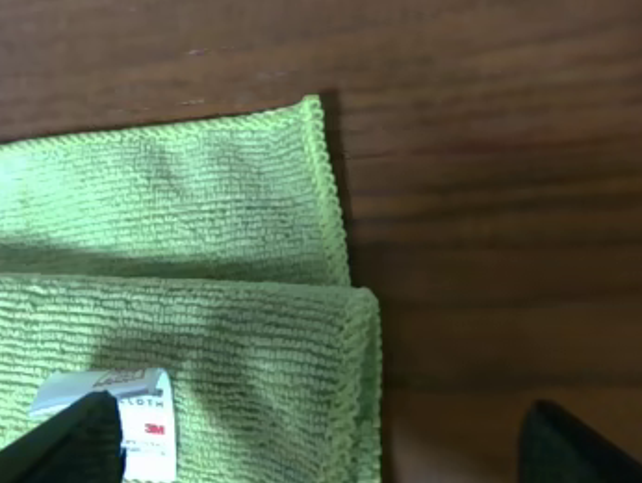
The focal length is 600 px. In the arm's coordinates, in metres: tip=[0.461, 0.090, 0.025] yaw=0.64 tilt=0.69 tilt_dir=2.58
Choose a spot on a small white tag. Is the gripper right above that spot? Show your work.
Small white tag: at (140, 387)
Going straight down, the gripper lands at: (343, 432)
Offset right in the picture ≈ -0.035 m
Offset up in the picture ≈ 0.008 m
Picture right, in the arm's axes = (cos(yaw), sin(yaw)) = (cos(0.64), sin(0.64)) = (0.802, 0.597)
Picture up, in the arm's axes = (-sin(yaw), cos(yaw)) = (-0.597, 0.802)
Move = offset right * picture right + offset up * picture up = -0.035 * (0.802, 0.597) + 0.008 * (-0.597, 0.802) = (-0.033, -0.014) m
Target = tip + move = (0.461, 0.090) + (-0.033, -0.014) = (0.428, 0.076) m
Distance to move = sqrt((-0.033)^2 + (-0.014)^2) = 0.036 m
Lined up (within 0.02 m)? 0.036 >= 0.02, so no
